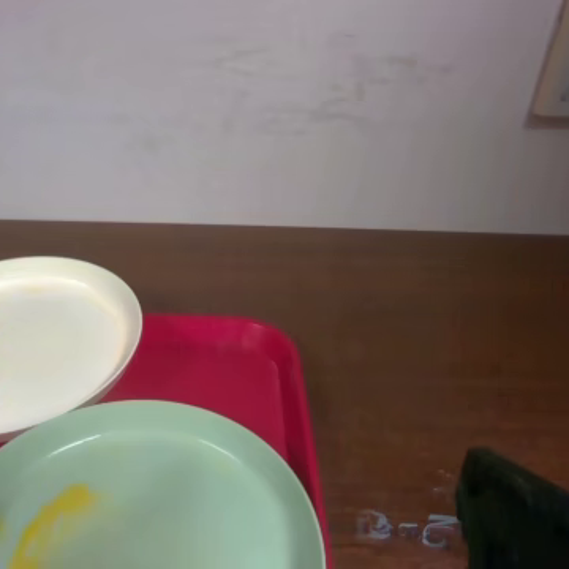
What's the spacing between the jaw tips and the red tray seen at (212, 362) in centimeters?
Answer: 29.9 centimetres away.
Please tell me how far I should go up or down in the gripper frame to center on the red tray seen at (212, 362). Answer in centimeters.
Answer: It's 14.8 centimetres down in the gripper's frame.
